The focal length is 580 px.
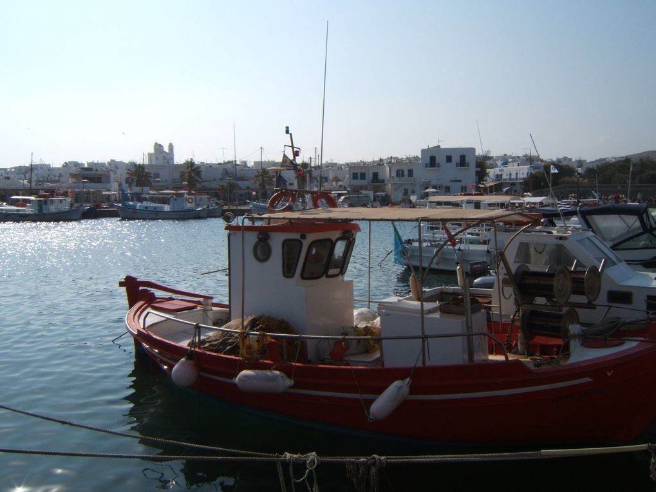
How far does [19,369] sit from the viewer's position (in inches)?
464

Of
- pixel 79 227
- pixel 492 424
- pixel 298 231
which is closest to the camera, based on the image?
pixel 492 424

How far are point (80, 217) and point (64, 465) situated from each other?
65.9m

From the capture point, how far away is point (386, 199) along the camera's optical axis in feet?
249

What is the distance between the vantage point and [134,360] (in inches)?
489

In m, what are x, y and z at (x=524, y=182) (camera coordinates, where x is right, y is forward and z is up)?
(22.10, 65.51, 7.14)

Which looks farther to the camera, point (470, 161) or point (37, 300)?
point (470, 161)

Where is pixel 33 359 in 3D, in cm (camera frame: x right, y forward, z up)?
(-632, 1249, -243)

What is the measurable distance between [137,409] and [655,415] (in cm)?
778

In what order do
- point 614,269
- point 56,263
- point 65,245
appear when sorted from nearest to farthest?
point 614,269, point 56,263, point 65,245

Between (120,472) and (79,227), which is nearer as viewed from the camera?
(120,472)

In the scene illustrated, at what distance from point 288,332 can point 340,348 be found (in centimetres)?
87

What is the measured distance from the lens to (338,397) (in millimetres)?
7418

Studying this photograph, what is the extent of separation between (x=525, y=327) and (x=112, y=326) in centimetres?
1136

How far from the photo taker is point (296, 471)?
24.7 ft

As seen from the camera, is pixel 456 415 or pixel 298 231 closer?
pixel 456 415

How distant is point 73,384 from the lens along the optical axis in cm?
1091

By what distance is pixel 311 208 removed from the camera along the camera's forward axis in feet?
31.0

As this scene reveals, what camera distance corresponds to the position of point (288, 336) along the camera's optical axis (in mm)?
7601

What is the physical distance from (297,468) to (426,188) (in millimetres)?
63413

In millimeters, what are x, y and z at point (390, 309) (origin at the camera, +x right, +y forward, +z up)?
(821, 7649, -833)

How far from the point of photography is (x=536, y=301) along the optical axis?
971 cm

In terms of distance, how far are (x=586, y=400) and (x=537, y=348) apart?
193 cm
